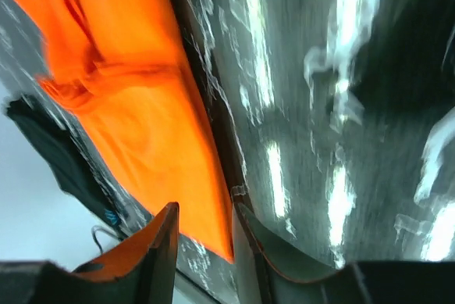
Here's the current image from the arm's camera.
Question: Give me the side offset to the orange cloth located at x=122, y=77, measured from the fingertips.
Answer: About 2 inches left, I think.

